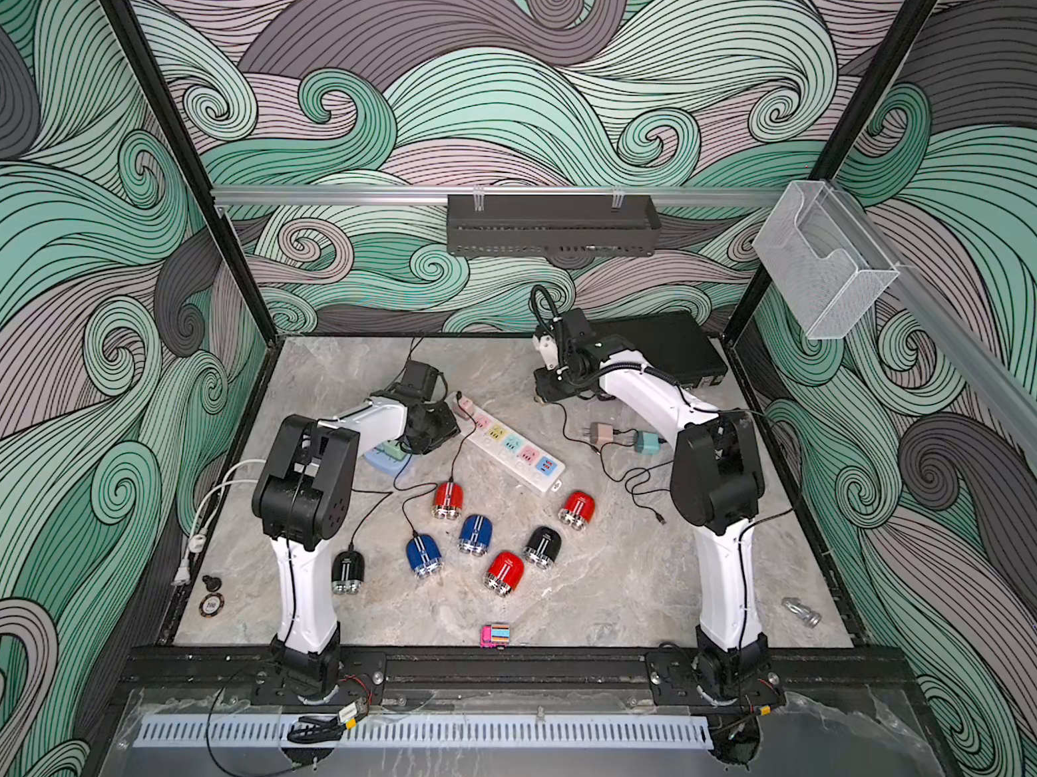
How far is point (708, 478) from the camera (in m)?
0.56
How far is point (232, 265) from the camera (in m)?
1.08
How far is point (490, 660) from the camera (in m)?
0.78
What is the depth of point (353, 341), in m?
1.23
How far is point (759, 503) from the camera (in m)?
0.59
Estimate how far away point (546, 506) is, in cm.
94.0
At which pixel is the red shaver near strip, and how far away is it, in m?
(448, 497), 0.919 m
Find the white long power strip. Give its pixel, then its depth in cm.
(504, 449), 99.0 cm
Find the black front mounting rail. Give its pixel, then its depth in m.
(529, 677), 0.762 m
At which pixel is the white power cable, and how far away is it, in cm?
(196, 543), 91.7 cm
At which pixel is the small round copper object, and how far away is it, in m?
(211, 605), 0.821 m
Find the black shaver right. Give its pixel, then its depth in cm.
(542, 544), 86.0 cm
